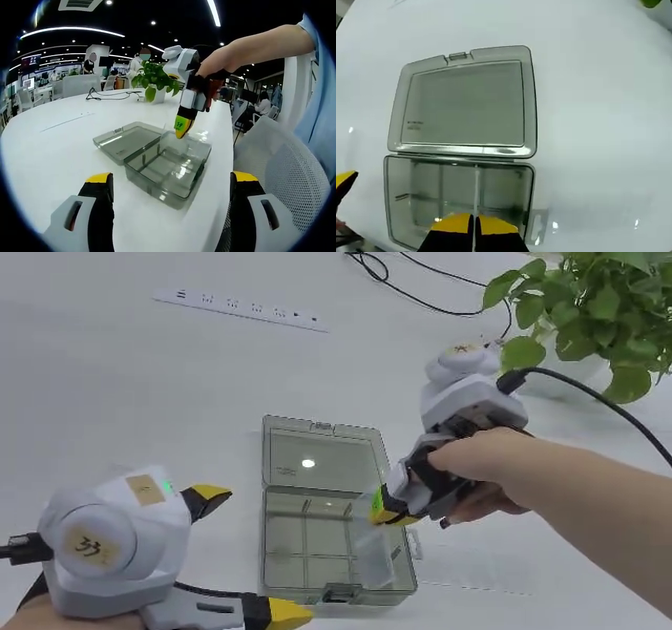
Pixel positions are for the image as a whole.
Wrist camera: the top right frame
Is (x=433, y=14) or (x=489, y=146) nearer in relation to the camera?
(x=489, y=146)

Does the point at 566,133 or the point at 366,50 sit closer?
the point at 566,133

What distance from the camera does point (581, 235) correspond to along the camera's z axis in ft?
0.490

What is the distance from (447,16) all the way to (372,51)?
7.38 inches

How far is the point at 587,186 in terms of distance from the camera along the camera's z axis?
16.0 cm

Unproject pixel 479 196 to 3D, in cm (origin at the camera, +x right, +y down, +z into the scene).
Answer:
(-2.5, 7.9, 17.0)

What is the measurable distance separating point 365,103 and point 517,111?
0.897ft

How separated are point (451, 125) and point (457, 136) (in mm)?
14

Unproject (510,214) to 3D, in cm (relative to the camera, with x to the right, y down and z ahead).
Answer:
(1.1, 9.8, 16.3)

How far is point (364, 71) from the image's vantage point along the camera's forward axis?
0.234 metres

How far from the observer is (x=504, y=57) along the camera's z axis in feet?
0.543

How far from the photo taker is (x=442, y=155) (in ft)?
0.475

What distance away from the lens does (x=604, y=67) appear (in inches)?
6.98

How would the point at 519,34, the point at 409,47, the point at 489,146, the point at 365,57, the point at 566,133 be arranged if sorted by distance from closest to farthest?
1. the point at 489,146
2. the point at 566,133
3. the point at 519,34
4. the point at 409,47
5. the point at 365,57

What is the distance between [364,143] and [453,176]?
0.610 feet

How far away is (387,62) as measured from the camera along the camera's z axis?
0.737 feet

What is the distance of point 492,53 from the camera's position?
16.6cm
